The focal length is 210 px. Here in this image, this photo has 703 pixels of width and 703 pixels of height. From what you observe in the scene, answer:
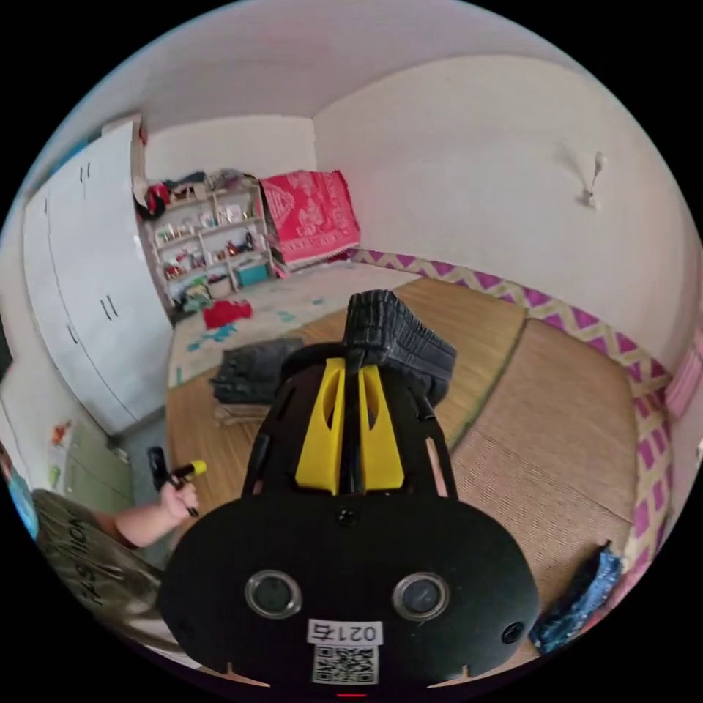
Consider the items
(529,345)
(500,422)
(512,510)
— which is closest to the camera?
(512,510)

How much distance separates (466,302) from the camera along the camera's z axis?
59.28 inches

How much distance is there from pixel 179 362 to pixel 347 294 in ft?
4.798

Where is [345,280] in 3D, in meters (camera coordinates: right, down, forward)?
(-0.103, -0.821, 2.116)

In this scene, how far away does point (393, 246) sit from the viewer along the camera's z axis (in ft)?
7.298

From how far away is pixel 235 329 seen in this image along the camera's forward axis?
4.823 ft

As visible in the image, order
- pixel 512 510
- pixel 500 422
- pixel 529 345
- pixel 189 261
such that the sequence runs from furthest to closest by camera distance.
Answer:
pixel 189 261, pixel 529 345, pixel 500 422, pixel 512 510

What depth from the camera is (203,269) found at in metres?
2.009

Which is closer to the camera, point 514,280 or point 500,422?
point 500,422

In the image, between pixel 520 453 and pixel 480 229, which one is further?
pixel 480 229

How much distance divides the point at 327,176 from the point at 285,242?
1.082m

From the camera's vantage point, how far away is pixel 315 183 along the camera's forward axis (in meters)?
2.017

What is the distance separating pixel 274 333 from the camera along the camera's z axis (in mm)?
1345

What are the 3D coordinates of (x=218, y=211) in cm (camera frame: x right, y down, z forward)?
(-166.3, -178.5, 184.2)

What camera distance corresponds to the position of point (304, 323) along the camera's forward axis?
4.670ft

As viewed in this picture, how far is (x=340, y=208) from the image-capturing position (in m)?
2.272

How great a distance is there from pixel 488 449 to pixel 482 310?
1170 millimetres

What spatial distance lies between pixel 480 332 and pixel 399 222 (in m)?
1.598

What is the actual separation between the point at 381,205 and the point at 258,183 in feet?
4.956

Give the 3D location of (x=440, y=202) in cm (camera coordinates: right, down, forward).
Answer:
(81.1, -147.9, 155.5)

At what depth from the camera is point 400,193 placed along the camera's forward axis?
178.9 cm

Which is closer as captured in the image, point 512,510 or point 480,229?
point 512,510

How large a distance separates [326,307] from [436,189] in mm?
1562
